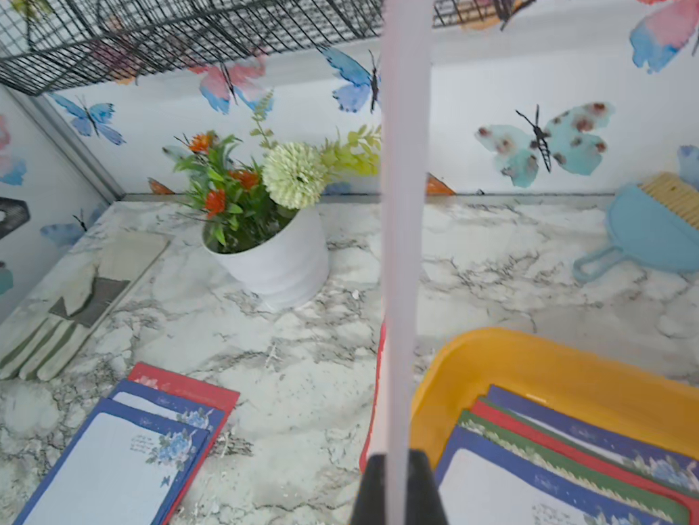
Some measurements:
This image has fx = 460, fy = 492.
viewer distance to the spot at pixel column 152, row 348: 59.8 centimetres
the spot at pixel column 318, row 444 depth: 43.8 centimetres
more remote of the spot at pixel column 264, row 114 and the spot at pixel column 572, row 231: the spot at pixel column 264, row 114
3D distance between the spot at pixel column 306, row 164 and the spot at pixel column 318, row 444: 24.4 centimetres
dist the spot at pixel column 152, row 348 to the spot at pixel column 264, row 114: 32.2 centimetres
depth reading for the spot at pixel column 440, row 133: 54.4 centimetres
the spot at pixel column 622, row 122 observed depth: 44.4 centimetres
the spot at pixel column 306, row 164 z-depth: 43.5 centimetres
